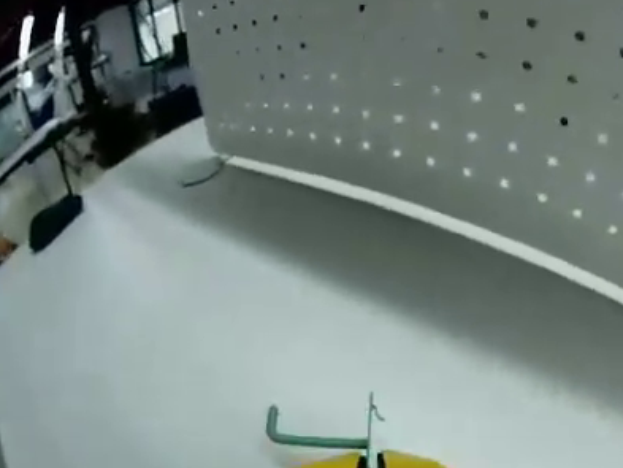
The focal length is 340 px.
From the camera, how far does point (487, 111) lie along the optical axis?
168 mm

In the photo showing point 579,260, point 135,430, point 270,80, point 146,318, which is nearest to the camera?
point 135,430

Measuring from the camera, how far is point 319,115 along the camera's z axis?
0.841 feet

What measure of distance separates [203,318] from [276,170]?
0.18 m

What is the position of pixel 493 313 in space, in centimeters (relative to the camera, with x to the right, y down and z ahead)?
(10.4, 4.3, 16.9)

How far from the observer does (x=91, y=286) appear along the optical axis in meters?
0.26

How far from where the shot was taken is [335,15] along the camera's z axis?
0.20 metres

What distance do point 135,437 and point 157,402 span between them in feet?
0.08

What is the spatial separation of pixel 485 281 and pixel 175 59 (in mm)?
3010

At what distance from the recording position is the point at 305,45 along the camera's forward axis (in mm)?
225

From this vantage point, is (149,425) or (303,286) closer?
(149,425)

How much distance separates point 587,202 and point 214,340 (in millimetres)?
237

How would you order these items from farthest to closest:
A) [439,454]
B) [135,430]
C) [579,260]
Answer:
[579,260]
[135,430]
[439,454]

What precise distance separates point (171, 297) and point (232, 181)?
0.15 m

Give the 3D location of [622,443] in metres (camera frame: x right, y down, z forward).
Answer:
(0.152, 0.098, 0.086)

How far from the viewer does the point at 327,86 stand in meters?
0.23

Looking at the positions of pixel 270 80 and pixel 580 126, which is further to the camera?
pixel 270 80

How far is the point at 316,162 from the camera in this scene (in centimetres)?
28.9

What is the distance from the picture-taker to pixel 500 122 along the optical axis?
16.6cm

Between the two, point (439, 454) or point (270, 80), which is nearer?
point (439, 454)

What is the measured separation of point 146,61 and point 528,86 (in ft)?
17.75

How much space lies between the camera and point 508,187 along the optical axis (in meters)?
0.18

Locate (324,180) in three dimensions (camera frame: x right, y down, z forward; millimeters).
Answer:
(10, -49, 302)
